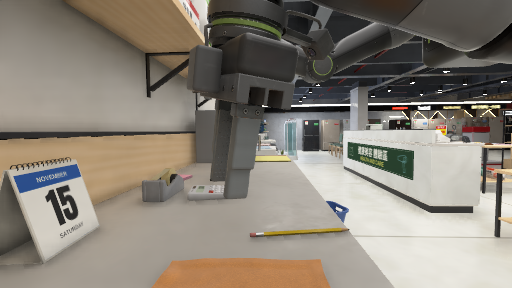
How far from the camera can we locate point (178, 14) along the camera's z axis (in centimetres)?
65.2

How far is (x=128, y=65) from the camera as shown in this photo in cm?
84.7

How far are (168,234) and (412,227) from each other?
9.696ft

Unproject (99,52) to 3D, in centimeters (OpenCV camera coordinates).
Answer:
(-45.5, -26.6, 70.2)

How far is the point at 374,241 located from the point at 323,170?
4165 millimetres

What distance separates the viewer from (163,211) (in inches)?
21.40

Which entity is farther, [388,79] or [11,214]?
[388,79]

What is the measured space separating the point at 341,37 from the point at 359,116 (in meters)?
3.734

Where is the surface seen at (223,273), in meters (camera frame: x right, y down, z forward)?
(-0.040, 0.159, 0.296)

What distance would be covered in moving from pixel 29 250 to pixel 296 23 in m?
4.648

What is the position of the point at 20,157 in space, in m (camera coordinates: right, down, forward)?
(-0.409, 0.023, 0.420)

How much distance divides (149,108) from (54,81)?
1.440 feet

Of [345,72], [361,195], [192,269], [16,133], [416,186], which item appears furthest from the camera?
[345,72]

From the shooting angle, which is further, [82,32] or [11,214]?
[82,32]

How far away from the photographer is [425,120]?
38.855ft

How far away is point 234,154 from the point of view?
20.0 centimetres

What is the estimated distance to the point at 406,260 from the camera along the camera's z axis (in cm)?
195.3

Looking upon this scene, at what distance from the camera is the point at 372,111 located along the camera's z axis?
1264.3 cm

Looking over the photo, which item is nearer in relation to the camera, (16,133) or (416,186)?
(16,133)

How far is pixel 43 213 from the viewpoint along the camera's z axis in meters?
0.352

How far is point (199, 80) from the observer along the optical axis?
7.51 inches

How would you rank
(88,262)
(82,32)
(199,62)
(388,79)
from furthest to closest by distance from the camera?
(388,79)
(82,32)
(88,262)
(199,62)

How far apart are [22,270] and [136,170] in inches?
19.02
